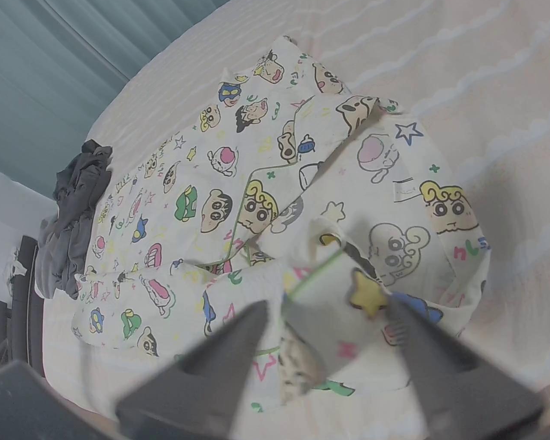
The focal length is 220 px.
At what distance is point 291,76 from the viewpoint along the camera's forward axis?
0.761 ft

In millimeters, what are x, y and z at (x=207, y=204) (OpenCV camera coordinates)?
(-78, -16, 257)

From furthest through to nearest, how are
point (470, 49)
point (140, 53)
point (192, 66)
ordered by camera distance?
point (140, 53), point (192, 66), point (470, 49)

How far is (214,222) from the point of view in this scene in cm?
24.4

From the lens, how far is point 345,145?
0.184 metres

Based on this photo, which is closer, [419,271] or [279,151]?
[419,271]

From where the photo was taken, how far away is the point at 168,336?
0.218m

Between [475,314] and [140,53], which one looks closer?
[475,314]

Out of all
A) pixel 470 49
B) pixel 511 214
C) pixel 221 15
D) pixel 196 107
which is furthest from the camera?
pixel 221 15

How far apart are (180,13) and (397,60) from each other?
1521 mm

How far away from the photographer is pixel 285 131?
0.220 metres

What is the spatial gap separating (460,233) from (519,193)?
0.192ft

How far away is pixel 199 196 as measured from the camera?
0.899 feet

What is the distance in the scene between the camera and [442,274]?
0.120 metres

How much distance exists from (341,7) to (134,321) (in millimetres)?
573

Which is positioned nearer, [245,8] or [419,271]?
[419,271]

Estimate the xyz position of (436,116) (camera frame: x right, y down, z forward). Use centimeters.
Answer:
(14.1, -9.0, 15.0)

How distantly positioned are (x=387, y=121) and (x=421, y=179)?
6.6 centimetres

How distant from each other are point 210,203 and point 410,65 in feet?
0.905

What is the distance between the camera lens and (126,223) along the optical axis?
0.374 metres

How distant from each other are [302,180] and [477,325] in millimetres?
176

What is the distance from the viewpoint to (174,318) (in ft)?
0.745

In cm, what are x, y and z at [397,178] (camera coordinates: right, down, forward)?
(9.4, -3.1, 15.3)
